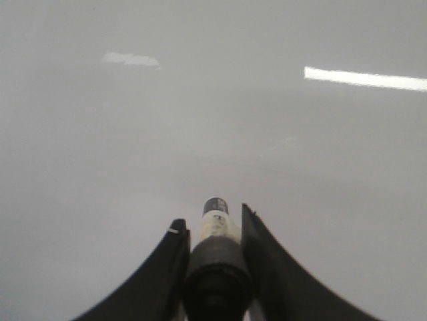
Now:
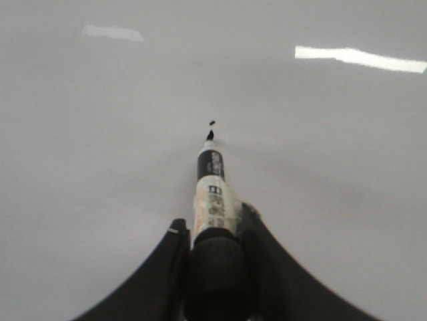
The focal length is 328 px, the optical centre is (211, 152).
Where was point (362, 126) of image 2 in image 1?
[314, 115]
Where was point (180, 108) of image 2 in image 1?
[189, 107]
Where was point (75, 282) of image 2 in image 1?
[110, 245]
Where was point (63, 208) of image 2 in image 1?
[103, 186]
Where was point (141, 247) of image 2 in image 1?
[161, 213]
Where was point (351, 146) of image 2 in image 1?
[307, 130]
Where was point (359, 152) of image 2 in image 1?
[313, 134]
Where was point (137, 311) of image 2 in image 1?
on the gripper
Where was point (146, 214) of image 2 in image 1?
[164, 187]
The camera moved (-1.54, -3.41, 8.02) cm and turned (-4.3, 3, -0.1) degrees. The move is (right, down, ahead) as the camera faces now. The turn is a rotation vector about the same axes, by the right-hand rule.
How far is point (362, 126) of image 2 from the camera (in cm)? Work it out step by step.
In image 1: (314, 115)
Lens distortion: small
Without the rotation = (314, 115) rotated by (4.3, -3, 0.1) degrees = (297, 91)
Shift in x = 297 - 362 = -65 px
Pixels from centre = 297 - 211 = 86 px
Depth = (focal length * move right - pixels from centre * move ahead) / shift = (328 * (-1.54) - 86 * 8.02) / (-65) = (-505.12 - 689.72) / (-65) = -1194.84 / (-65) = 18.4 cm
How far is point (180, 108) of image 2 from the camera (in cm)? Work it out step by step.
In image 1: (189, 107)
Lens distortion: small
Without the rotation = (189, 107) rotated by (4.3, -3, 0.1) degrees = (171, 81)
Shift in y = 81 - 108 = -27 px
Pixels from centre = 81 - 152 = -71 px
Depth = (focal length * move down - pixels from centre * move ahead) / shift = (328 * (-3.41) - (-71) * 8.02) / (-27) = (-1118.48 - (-569.42)) / (-27) = -549.06 / (-27) = 20.3 cm
